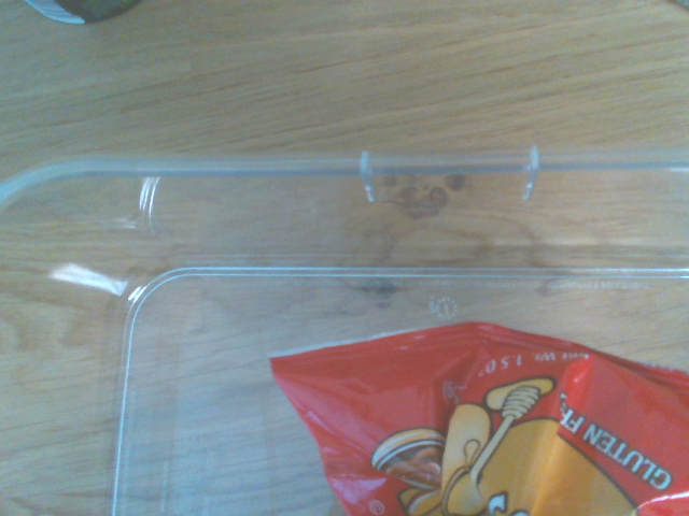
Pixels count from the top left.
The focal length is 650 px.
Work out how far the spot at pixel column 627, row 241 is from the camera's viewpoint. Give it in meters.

Approximately 0.222 m.

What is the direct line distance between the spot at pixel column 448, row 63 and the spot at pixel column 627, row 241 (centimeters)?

About 8.9 cm apart.

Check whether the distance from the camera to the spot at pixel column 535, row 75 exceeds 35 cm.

nope

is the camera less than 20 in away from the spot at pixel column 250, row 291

yep

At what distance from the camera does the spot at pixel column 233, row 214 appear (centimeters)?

Somewhere near 24.1 cm.

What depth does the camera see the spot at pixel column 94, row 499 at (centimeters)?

I'd say 23.0 cm.

